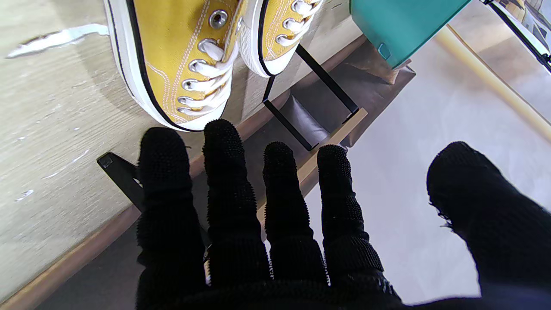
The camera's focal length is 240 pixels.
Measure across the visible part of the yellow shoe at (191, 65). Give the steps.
Actual size ≈ 7.5 cm
Edge pixels: (117, 65), (232, 65)
Size in pixels = 232 - 117 = 115 px
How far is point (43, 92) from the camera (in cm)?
14.6
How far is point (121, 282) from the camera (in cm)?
37.4
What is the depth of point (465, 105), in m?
0.71
